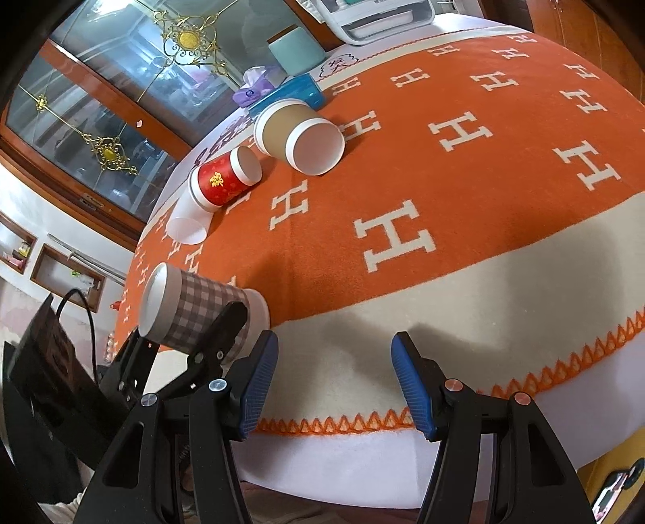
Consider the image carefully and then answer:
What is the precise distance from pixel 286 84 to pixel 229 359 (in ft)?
1.154

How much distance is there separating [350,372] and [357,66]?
47.0 centimetres

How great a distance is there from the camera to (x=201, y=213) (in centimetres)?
27.6

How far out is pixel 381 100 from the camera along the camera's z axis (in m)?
0.233

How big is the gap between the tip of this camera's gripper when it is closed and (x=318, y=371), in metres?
0.031

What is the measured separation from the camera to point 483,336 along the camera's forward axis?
0.107 m

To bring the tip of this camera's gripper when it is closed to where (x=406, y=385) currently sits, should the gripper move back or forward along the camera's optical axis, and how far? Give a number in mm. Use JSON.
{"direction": "back", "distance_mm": 38}

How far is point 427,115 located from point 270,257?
20.1 centimetres

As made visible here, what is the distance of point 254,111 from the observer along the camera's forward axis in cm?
28.6

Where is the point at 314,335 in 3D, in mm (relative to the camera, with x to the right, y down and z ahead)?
(-13, 38, 159)

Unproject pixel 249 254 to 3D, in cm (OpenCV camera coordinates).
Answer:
(-8.2, -2.2, 23.1)

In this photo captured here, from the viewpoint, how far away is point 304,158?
19.8cm

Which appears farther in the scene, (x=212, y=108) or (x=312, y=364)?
(x=212, y=108)

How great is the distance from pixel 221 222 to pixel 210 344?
0.686 feet

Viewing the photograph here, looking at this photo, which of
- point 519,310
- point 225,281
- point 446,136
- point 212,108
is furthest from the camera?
point 212,108

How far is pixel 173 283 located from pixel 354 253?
121 mm

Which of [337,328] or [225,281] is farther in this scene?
[225,281]

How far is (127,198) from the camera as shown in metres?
1.113

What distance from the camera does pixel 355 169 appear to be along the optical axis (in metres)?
0.203

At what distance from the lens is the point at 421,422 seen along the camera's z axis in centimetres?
7.1

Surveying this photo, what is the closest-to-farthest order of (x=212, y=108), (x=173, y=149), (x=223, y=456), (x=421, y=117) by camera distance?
(x=223, y=456) → (x=421, y=117) → (x=212, y=108) → (x=173, y=149)

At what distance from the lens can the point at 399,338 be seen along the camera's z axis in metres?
0.109

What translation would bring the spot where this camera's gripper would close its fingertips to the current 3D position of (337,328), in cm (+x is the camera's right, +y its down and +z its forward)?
(0.1, -0.4, 2.3)

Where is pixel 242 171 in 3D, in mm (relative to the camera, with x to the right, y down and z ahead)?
(-104, -120, 249)

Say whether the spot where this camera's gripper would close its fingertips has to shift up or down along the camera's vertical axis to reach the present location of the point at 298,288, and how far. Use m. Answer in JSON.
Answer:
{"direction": "up", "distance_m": 0.028}

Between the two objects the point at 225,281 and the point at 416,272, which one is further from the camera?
the point at 225,281

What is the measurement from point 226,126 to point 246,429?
763mm
